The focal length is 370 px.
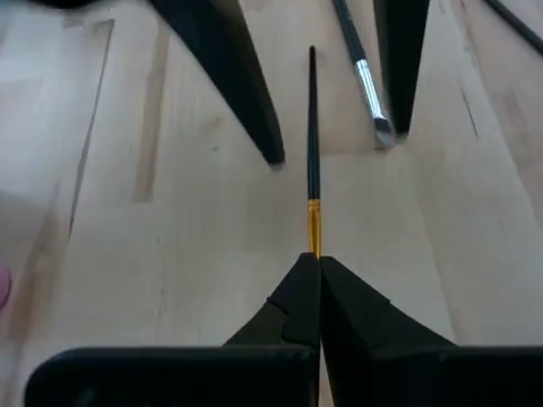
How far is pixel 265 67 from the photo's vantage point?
21.9 cm

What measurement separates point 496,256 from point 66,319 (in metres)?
0.193

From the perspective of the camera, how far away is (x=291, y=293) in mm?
79

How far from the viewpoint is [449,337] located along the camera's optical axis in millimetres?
139

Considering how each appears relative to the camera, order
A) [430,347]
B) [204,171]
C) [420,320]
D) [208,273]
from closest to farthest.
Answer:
1. [430,347]
2. [420,320]
3. [208,273]
4. [204,171]

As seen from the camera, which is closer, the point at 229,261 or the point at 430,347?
the point at 430,347

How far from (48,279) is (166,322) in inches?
2.71

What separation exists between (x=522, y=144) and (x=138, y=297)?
0.193 metres

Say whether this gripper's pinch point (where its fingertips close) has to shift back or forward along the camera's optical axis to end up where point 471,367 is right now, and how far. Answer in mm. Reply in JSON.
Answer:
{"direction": "back", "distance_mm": 75}

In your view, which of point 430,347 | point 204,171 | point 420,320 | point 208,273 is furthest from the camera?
point 204,171

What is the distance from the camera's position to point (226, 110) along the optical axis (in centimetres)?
21.0

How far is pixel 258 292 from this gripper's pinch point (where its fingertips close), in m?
0.058

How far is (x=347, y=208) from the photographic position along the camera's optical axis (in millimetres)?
170

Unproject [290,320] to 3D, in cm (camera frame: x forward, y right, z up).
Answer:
(6.6, 0.3, -2.1)

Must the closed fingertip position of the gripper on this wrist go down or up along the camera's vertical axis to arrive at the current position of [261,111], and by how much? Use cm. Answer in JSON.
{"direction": "up", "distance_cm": 4.7}

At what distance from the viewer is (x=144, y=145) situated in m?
0.209

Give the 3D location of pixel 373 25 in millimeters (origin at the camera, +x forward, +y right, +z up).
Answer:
(219, 62, 108)

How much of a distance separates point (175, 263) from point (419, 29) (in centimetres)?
13.7

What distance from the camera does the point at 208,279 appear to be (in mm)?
167

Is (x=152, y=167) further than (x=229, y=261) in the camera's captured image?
Yes

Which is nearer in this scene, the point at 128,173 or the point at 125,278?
the point at 125,278

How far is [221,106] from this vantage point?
21.2 cm

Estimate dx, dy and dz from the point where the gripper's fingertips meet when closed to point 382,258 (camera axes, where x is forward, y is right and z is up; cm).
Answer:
(4.8, 3.4, -0.4)

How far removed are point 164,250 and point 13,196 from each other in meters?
0.104

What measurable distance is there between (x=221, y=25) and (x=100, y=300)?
5.34 inches

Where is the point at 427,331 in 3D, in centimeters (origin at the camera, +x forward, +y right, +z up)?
(6.2, 2.7, -2.2)

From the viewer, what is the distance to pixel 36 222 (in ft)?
0.653
